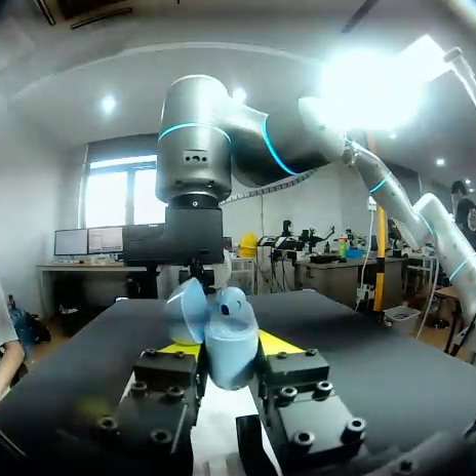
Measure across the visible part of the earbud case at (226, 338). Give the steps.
Physical size ~ 2.5 cm
Edges: (204, 338), (258, 338)
Size in pixels = 258 - 204 = 54 px
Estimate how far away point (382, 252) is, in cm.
84.8
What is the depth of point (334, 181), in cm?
289.4
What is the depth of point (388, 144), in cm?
251.4
